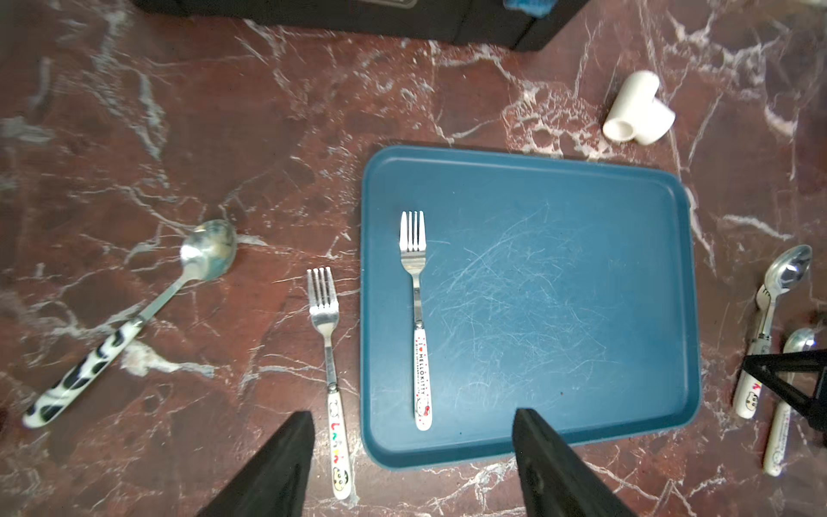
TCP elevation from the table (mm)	173
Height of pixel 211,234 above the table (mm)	28
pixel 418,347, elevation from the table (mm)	17
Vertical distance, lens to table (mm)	269
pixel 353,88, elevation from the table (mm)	0
